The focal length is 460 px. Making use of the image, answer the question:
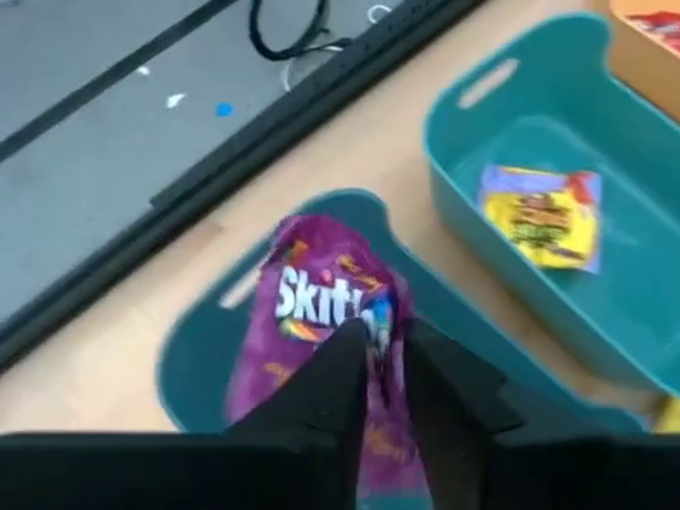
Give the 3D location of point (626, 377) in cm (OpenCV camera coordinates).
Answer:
(14.1, 6.0, 21.9)

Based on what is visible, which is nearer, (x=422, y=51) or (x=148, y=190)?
(x=422, y=51)

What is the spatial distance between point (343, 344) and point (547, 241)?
235 mm

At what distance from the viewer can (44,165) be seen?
1424 millimetres

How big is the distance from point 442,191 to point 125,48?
5.436 ft

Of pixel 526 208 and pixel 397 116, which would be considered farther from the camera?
pixel 397 116

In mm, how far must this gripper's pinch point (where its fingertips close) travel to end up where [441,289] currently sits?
147

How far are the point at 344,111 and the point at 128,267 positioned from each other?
0.192 m

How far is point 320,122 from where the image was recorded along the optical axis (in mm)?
346

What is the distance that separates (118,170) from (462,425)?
1510 mm

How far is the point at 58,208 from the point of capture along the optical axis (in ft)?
4.466

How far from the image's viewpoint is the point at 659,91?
30.7cm

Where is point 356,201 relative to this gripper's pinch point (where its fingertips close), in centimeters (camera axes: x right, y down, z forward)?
(-0.4, -4.8, 12.9)

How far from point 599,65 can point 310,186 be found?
0.200 m

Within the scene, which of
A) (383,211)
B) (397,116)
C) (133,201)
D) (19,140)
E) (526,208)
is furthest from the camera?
(19,140)

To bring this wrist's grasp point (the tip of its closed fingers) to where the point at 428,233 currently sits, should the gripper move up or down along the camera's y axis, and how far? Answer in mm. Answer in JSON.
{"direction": "up", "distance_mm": 35}

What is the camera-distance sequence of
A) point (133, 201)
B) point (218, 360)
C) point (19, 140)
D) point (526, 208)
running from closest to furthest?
point (218, 360)
point (526, 208)
point (133, 201)
point (19, 140)

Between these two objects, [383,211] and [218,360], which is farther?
[218,360]

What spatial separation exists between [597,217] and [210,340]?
25.1cm

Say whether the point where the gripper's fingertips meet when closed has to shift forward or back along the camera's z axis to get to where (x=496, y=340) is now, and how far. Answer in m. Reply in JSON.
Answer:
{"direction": "forward", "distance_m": 0.131}

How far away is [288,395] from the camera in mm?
67

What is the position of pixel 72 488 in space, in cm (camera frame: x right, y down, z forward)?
(-2.0, 1.8, 3.5)

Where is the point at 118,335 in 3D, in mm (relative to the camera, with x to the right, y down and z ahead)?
(-146, 53, 305)

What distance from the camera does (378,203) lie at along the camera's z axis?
23.3 centimetres

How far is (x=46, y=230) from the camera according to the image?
1340 mm

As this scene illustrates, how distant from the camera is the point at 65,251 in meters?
1.308

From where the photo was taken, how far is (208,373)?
247 millimetres
